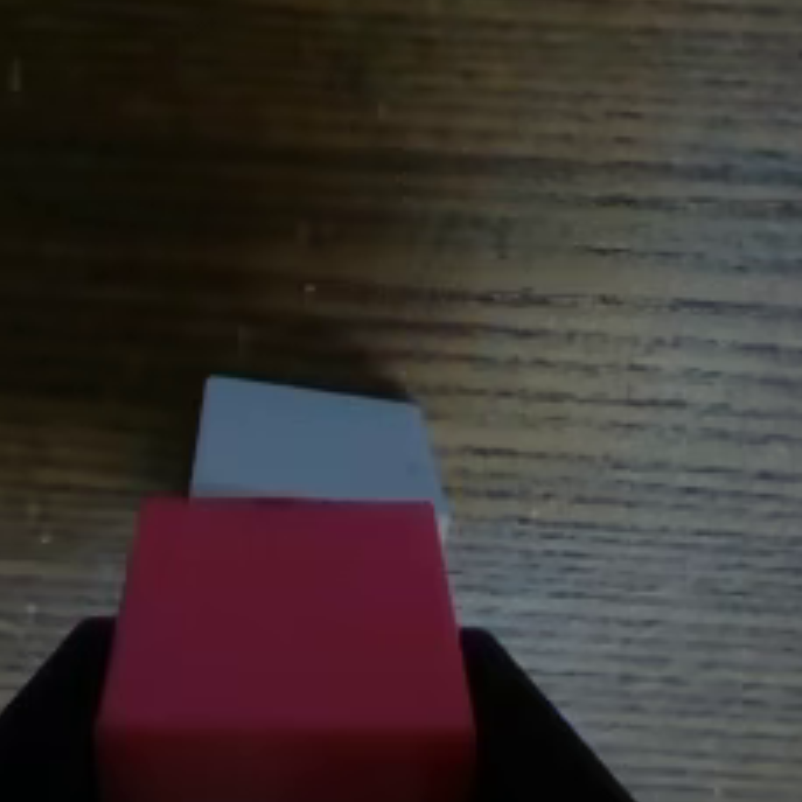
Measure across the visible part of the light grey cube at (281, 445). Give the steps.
Physical size ~ 2.6 cm
Edges: (196, 434), (436, 467)
Size in the image = sqrt((436 - 196)**2 + (467 - 434)**2) = 242 px
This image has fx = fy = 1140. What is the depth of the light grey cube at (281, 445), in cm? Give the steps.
Distance from the camera = focal length * physical size / size in the image = 1140 * 2.6 / 242 = 12.2 cm
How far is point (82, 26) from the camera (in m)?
0.124
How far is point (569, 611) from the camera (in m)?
0.145
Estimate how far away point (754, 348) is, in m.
0.135
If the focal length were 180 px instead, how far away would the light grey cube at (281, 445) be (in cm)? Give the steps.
Distance from the camera = focal length * physical size / size in the image = 180 * 2.6 / 242 = 1.9 cm
